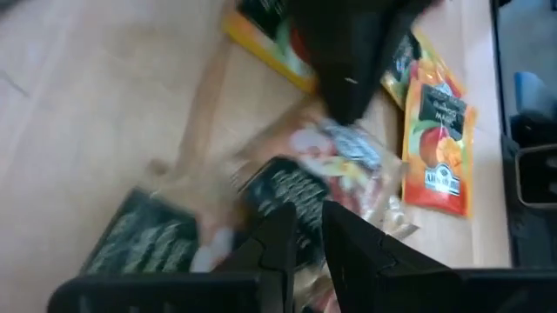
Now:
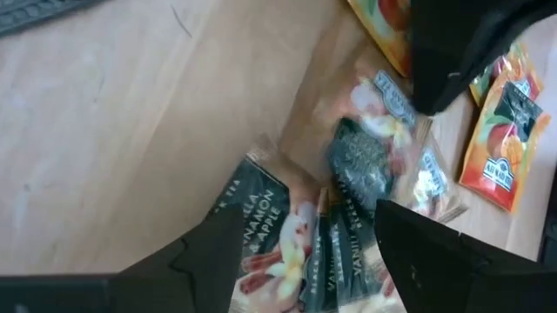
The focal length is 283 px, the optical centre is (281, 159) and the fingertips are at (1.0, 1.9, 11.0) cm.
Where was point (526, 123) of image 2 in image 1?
[454, 121]
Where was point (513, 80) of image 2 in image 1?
[430, 83]
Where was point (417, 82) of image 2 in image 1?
[328, 98]
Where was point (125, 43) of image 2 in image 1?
out of view
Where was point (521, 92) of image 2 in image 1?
[441, 92]
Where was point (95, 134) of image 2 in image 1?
out of view
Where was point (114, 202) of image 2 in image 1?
out of view
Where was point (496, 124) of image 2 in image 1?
[424, 130]
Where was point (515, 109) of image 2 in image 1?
[439, 110]
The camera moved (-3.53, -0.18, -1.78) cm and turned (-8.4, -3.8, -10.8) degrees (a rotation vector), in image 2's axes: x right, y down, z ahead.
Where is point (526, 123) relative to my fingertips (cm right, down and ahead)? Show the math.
Same point in image 1: (454, 121)
Lens distortion: small
Corrected for the turn = (454, 121) rotated by (8.4, 3.8, 10.8) degrees = (494, 113)
Parallax in x = 494 - 526 = -32 px
Pixels from centre = 494 - 281 = 213 px
Depth = (focal length * move right - pixels from centre * move ahead) / parallax = (283 * (-3.53) - 213 * (-1.78)) / (-32) = (-998.99 - (-379.14)) / (-32) = -619.85 / (-32) = 19.4 cm
Right of the camera ≈ 17.0 cm
Down from the camera ≈ -2.5 cm
Offset = (right, down, depth) - fingertips = (17.0, -2.5, 19.4) - (1.0, 1.9, 11.0) = (16.0, -4.4, 8.4) cm
If I closed now, would that point be between the fingertips? no
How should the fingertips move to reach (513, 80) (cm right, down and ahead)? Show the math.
Same point in image 1: (430, 83)
Lens distortion: small
Corrected for the turn = (430, 83) rotated by (8.4, 3.8, 10.8) degrees = (479, 67)
Parallax in x = 479 - 513 = -34 px
Pixels from centre = 479 - 281 = 198 px
Depth = (focal length * move right - pixels from centre * move ahead) / parallax = (283 * (-3.53) - 198 * (-1.78)) / (-34) = (-998.99 - (-352.44)) / (-34) = -646.55 / (-34) = 19.0 cm
Right of the camera ≈ 15.9 cm
Down from the camera ≈ -5.4 cm
Offset = (right, down, depth) - fingertips = (15.9, -5.4, 19.0) - (1.0, 1.9, 11.0) = (14.9, -7.3, 8.0) cm
If I closed now, would that point be between the fingertips? no
